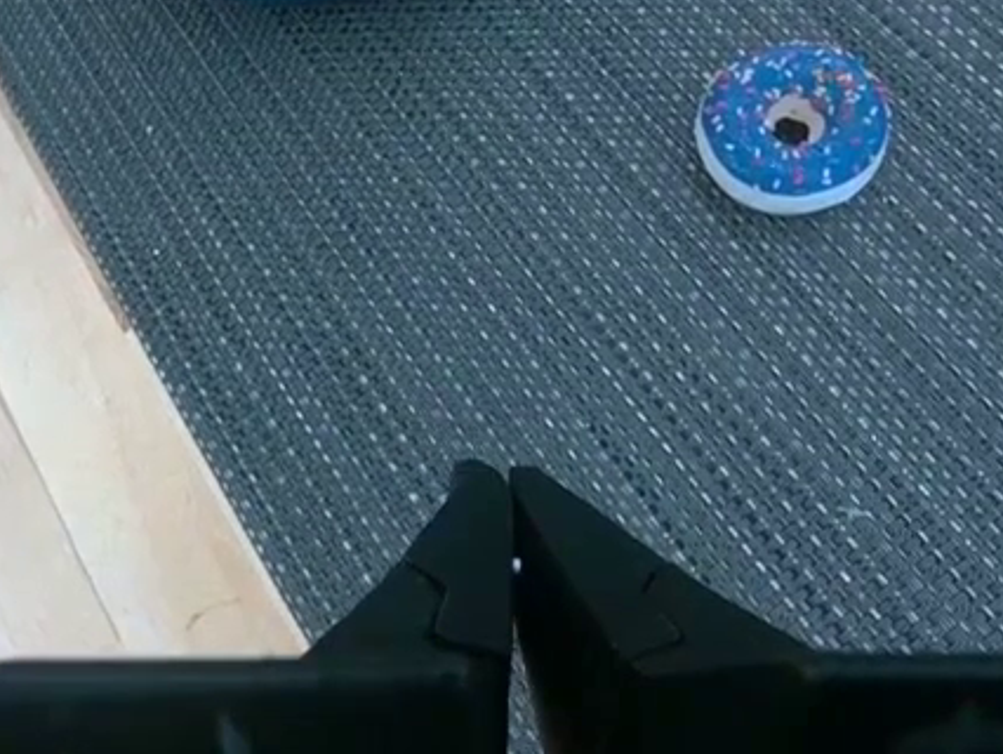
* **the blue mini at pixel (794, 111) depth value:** 21.1 cm
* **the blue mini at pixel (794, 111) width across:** 4.8 cm
